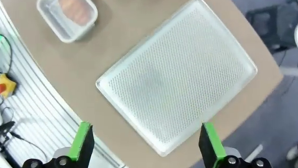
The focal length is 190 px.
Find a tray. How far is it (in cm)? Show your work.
Position in the image: (177, 75)
Endpoints: (146, 39), (212, 116)
Size in pixels = √((212 − 146)² + (116 − 39)²) = 101 px
Actual size ≈ 30.2 cm
Distance from the camera = focal length × actual size / size in pixels = 190 × 30.2 / 101 = 56.8 cm
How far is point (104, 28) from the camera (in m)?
0.54
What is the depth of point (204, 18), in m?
0.54
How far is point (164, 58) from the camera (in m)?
0.54
